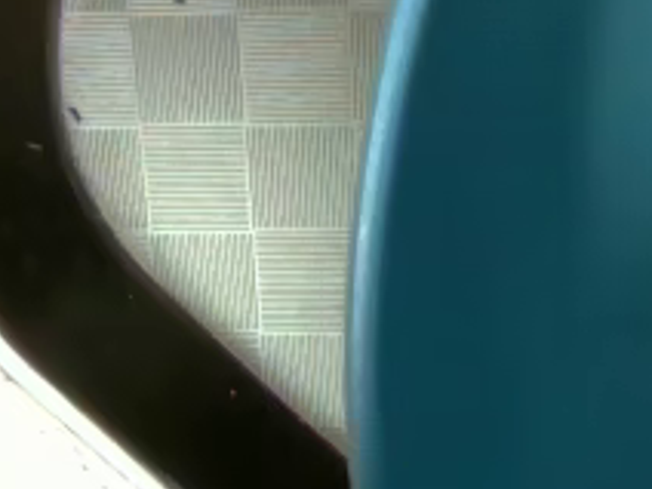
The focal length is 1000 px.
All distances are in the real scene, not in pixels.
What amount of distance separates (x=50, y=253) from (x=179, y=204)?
0.02 m

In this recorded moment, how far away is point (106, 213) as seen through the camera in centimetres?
12.4

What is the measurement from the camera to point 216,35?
0.12 meters

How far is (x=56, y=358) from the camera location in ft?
0.39

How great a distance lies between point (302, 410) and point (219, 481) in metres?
0.01

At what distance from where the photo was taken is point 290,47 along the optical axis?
115 mm

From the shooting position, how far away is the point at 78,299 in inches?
4.76

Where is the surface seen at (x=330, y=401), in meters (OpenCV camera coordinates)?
(0.001, 0.020, 0.124)

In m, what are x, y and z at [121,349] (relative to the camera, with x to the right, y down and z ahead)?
(-0.024, 0.013, 0.122)

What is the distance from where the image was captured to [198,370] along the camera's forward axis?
0.406ft

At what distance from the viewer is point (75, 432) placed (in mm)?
122

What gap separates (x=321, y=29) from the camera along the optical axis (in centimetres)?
11.4

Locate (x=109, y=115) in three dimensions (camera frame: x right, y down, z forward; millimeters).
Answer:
(-25, -15, 121)

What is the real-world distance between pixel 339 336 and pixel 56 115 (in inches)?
1.64

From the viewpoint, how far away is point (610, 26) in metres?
0.09
